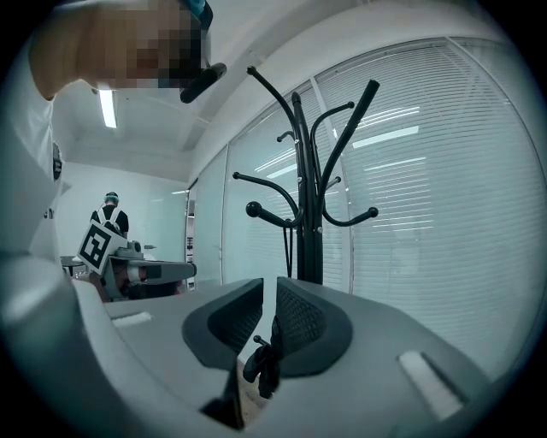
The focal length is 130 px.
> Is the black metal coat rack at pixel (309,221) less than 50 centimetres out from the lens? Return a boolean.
true
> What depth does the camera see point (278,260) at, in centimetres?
79.4 centimetres
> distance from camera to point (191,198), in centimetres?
304.7 centimetres
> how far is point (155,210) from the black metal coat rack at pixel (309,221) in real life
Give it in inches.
151.3 inches
